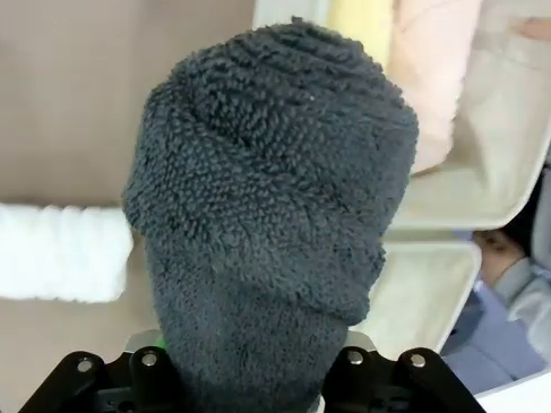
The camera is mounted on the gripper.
Looking through the camera, the surface at <424, 212> is about 0.291 m away.
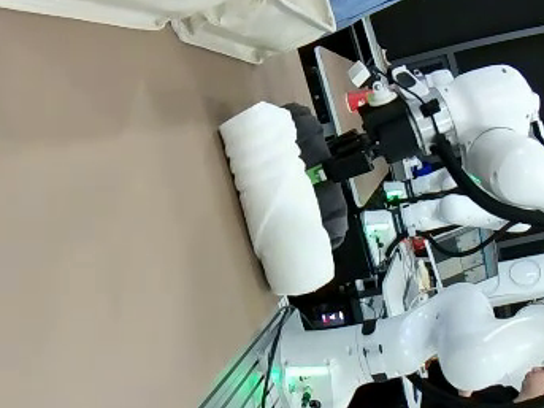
Looking through the camera, the white towel @ <276, 199> is about 0.613 m away.
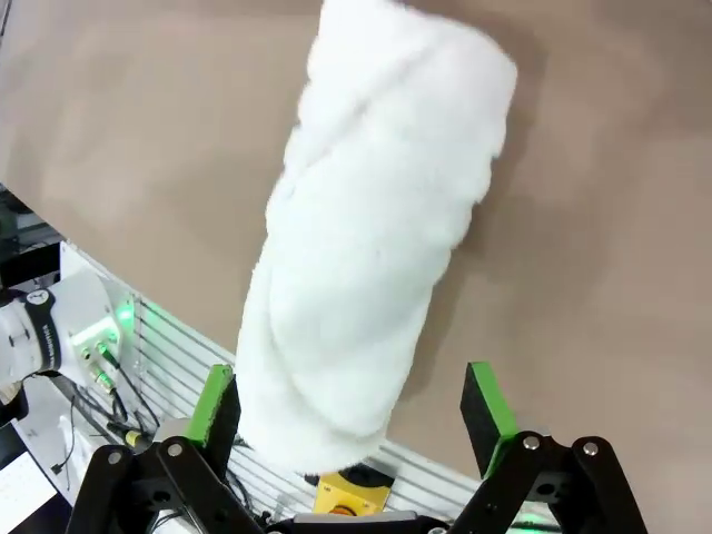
Looking through the camera, the white towel @ <367, 256> is about 0.139 m away.
